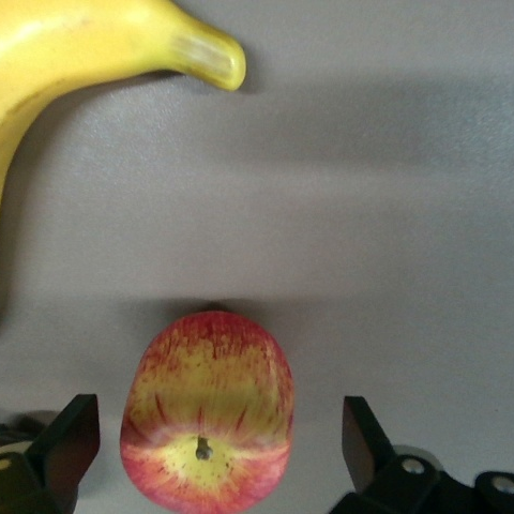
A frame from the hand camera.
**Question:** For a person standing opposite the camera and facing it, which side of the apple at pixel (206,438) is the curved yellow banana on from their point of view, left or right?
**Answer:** right

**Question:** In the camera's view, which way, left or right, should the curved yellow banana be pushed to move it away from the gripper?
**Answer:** left

